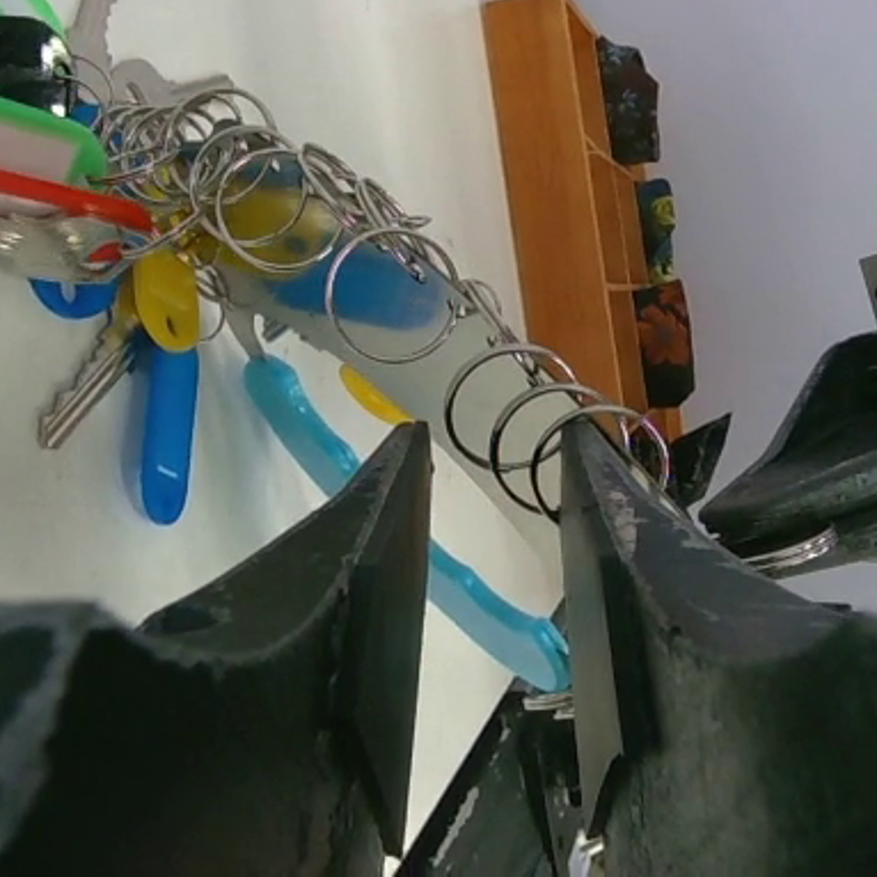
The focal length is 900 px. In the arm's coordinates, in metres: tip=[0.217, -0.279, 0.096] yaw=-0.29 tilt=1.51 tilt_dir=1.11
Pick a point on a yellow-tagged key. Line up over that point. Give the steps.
Yellow-tagged key: pixel (163, 282)
Spot straight below the gripper: (56, 501)
Gap right in the image ≈ -0.004 m
Gap up in the image ≈ 0.045 m
Image right, in the arm's axes = (cos(yaw), sin(yaw)) = (cos(-0.29), sin(-0.29)) = (0.958, -0.286)
Image up, in the arm's axes = (-sin(yaw), cos(yaw)) = (0.286, 0.958)
Move = gap right · image right + gap up · image up = -0.004 · (0.958, -0.286) + 0.045 · (0.286, 0.958) = (0.009, 0.044) m
New position = tip + move = (0.217, -0.279) + (0.009, 0.044) = (0.226, -0.235) m
Distance to move = √(0.009² + 0.044²) = 0.045 m
Lined up already (within 0.02 m)? 0.045 ≥ 0.02, so no
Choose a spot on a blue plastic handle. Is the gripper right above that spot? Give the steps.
Blue plastic handle: pixel (280, 390)
Spot straight below the gripper: (56, 501)
Gap right in the image ≈ 0.050 m
Gap up in the image ≈ 0.045 m
Image right, in the arm's axes = (cos(yaw), sin(yaw)) = (cos(-0.29), sin(-0.29)) = (0.958, -0.286)
Image up, in the arm's axes = (-sin(yaw), cos(yaw)) = (0.286, 0.958)
Move = gap right · image right + gap up · image up = 0.050 · (0.958, -0.286) + 0.045 · (0.286, 0.958) = (0.061, 0.029) m
New position = tip + move = (0.217, -0.279) + (0.061, 0.029) = (0.278, -0.250) m
Distance to move = √(0.061² + 0.029²) = 0.068 m
Lined up (within 0.02 m)? 0.068 ≥ 0.02, so no
